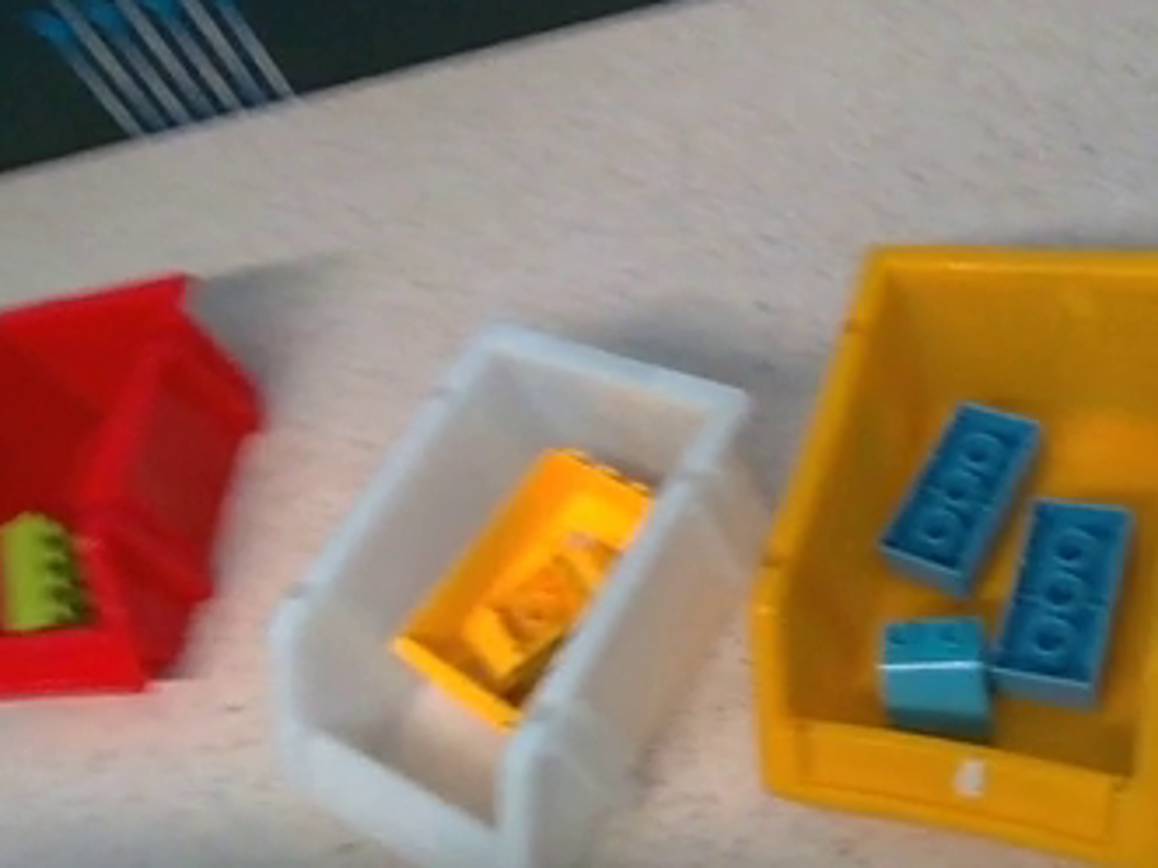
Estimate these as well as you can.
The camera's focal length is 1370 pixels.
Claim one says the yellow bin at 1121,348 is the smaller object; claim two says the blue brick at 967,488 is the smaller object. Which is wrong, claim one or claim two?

Claim one.

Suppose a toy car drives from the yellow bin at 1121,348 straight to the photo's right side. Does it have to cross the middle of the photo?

No.

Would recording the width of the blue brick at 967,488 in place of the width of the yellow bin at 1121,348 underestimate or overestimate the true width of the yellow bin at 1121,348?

Underestimate.

